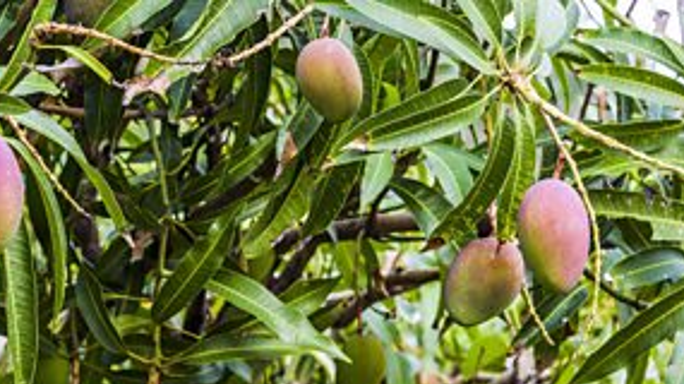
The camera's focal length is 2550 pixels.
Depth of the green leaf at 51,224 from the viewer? 2.245 m
